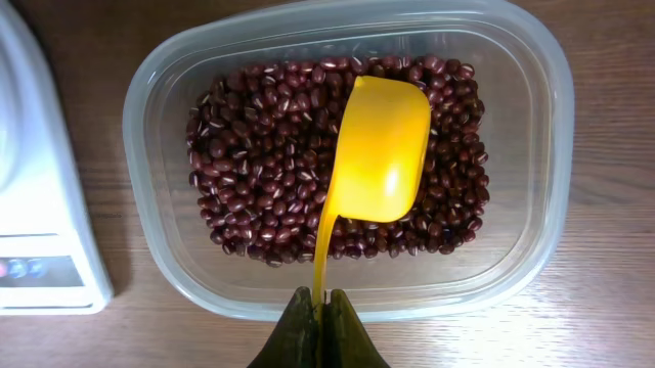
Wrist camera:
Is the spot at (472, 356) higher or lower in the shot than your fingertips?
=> Lower.
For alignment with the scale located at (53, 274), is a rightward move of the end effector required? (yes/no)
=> No.
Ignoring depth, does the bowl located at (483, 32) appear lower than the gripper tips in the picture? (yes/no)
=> No.
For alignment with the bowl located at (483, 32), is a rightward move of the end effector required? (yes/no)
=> Yes.
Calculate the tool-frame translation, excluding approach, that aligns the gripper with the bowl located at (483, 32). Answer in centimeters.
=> Right by 8.2 centimeters / up by 7.1 centimeters.
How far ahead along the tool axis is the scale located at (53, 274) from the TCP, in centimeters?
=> 9.3 centimeters.
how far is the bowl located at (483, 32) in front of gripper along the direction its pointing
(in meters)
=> 0.117 meters.
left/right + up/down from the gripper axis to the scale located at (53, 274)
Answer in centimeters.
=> Left by 17.2 centimeters / down by 6.8 centimeters.
